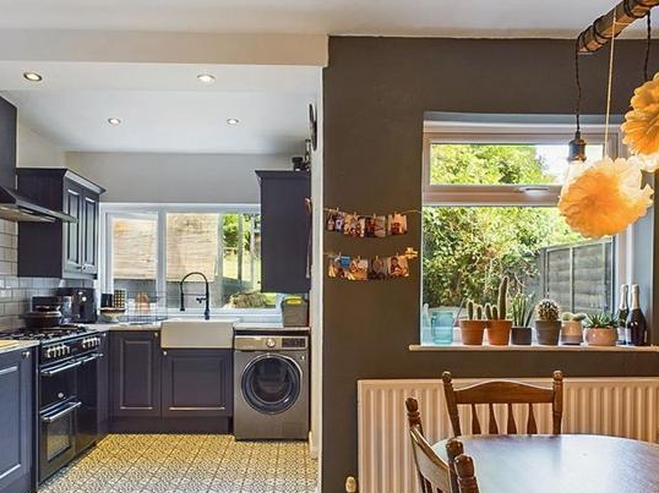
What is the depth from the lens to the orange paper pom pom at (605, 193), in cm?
171.6
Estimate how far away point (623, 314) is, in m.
3.027
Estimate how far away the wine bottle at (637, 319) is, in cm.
296.9
